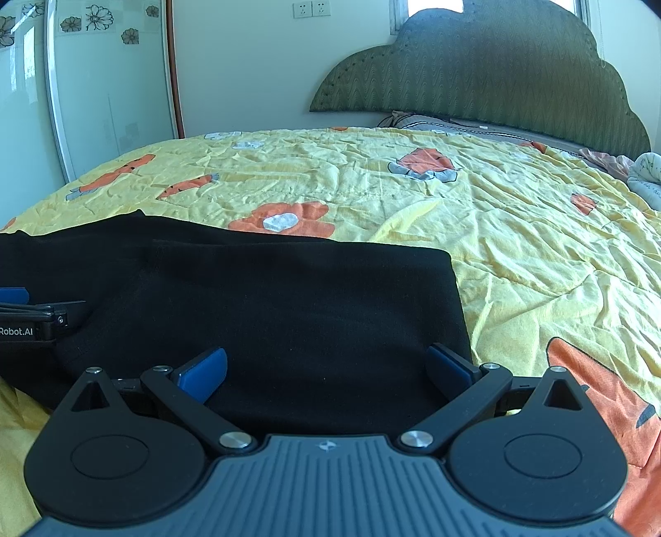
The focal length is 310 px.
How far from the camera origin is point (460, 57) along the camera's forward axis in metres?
1.024

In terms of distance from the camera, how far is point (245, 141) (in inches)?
24.24

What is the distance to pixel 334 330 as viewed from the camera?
16.0 centimetres

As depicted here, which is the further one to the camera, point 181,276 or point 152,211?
point 152,211

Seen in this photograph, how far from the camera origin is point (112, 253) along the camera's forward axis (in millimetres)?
228

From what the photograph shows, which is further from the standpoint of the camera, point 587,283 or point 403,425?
point 587,283

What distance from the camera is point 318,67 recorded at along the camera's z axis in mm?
1186

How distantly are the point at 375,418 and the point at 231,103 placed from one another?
160.5 centimetres

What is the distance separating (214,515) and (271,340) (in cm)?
12.1

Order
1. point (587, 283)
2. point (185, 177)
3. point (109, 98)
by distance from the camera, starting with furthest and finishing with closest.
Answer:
point (109, 98) → point (185, 177) → point (587, 283)

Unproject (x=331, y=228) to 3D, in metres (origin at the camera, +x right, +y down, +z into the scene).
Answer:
(0.004, -0.041, 0.262)

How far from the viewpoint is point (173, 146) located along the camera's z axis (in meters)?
0.647

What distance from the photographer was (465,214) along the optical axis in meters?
0.281

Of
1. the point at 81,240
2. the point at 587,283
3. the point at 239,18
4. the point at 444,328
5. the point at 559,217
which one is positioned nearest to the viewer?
the point at 444,328

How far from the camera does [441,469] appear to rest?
47mm

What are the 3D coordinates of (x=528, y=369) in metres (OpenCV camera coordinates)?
(0.106, 0.049, 0.132)

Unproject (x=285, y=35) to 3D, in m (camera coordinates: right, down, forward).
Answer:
(-0.192, -1.117, 1.105)

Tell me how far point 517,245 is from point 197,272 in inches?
10.14

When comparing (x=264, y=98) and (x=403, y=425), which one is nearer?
(x=403, y=425)

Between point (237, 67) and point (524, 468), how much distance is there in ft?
5.399

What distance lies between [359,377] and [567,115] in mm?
1733

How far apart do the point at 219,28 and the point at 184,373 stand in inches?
65.68

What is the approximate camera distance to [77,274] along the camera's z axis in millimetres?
205
